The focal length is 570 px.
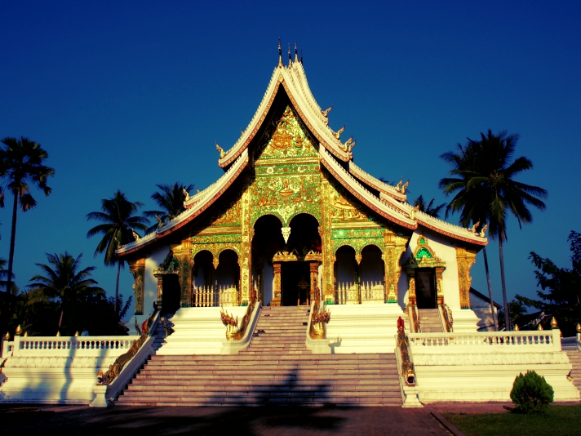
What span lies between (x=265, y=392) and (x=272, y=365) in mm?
1483

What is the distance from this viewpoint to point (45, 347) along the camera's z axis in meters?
15.6

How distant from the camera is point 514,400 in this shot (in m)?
10.1

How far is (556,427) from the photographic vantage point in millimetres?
8542

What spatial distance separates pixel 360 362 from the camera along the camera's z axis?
13674mm

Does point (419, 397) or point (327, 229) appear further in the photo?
point (327, 229)

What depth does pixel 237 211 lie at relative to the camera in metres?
19.8

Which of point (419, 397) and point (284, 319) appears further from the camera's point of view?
point (284, 319)

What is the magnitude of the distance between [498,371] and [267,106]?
11820mm

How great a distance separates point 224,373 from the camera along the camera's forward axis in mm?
13610

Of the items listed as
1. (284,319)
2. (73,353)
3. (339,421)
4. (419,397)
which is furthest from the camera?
(284,319)

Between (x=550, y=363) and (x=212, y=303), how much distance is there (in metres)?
11.2

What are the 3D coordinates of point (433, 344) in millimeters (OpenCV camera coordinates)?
(3365, 2982, 13388)

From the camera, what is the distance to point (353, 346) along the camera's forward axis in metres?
15.4

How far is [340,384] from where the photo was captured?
41.3 feet

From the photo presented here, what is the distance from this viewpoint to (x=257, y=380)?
1315 cm

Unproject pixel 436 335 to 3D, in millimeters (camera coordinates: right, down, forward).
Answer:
(3405, 2737, 13318)

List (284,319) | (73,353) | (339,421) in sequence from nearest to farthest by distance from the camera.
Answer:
1. (339,421)
2. (73,353)
3. (284,319)

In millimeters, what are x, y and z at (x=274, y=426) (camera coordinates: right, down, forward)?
(-265, 3470, 9451)

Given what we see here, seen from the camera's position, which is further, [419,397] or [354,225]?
[354,225]

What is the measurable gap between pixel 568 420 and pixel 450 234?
10.7 m

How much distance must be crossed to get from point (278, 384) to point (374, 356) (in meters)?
2.63

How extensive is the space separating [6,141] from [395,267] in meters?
15.2
